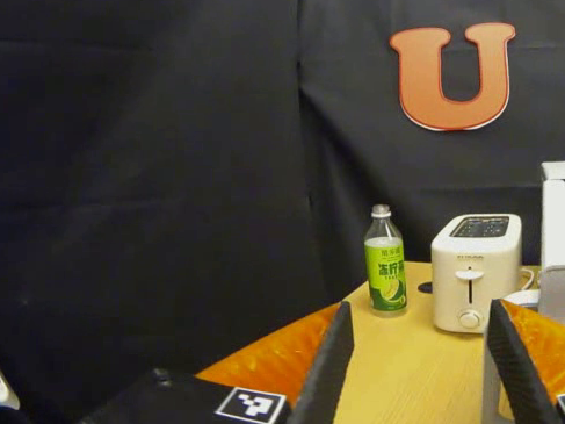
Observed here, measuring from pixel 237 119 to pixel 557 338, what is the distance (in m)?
0.78

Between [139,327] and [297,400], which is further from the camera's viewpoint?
[139,327]

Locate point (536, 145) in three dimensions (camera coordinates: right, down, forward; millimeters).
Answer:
(550, -154, 659)

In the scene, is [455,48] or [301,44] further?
[301,44]

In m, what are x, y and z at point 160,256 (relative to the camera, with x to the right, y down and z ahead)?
(-0.259, 0.109, 0.744)

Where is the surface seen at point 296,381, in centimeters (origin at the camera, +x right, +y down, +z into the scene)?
(-0.1, 5.5, 9.8)

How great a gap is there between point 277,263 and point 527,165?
2.087 feet

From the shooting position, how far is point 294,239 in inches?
35.83

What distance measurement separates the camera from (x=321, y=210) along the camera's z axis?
0.94 m

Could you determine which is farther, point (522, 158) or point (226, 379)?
point (522, 158)

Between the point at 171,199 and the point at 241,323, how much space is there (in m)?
0.35

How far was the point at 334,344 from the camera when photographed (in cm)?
12.1

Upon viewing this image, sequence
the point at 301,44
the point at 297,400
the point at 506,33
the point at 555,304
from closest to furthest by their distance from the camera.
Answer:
the point at 297,400 < the point at 555,304 < the point at 506,33 < the point at 301,44

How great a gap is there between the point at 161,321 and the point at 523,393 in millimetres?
782

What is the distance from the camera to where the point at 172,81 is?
2.314 feet

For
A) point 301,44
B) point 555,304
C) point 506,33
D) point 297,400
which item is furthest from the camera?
point 301,44

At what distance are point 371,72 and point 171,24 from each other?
49.7cm

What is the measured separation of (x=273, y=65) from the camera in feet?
2.71

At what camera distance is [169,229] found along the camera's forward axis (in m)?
0.75

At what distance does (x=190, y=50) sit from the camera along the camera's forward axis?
2.333ft

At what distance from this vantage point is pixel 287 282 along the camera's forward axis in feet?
2.99

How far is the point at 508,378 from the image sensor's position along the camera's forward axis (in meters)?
0.09

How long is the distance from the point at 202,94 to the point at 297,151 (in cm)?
28.1
